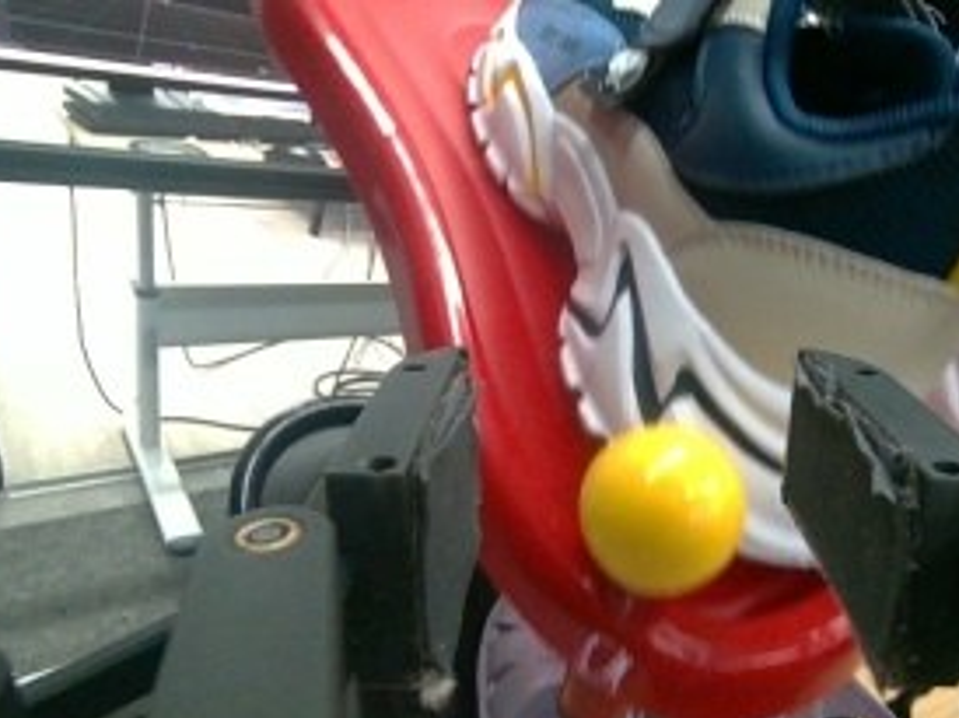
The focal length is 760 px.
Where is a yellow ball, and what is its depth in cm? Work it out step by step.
Pixel: (663, 488)
Endpoints: (625, 435), (699, 582)
Apparent span = √((699 − 625)² + (582 − 435)²) = 165 px
Physical span ≈ 3.0 cm
Depth = focal length × physical span ÷ apparent span = 760 × 3.0 ÷ 165 = 13.8 cm
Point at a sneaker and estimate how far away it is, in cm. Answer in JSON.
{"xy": [792, 166], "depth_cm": 14.2}
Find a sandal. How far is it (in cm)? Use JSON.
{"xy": [519, 670], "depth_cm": 31.9}
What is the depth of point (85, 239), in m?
1.63
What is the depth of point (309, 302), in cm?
178.6
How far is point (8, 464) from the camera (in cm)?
155.4
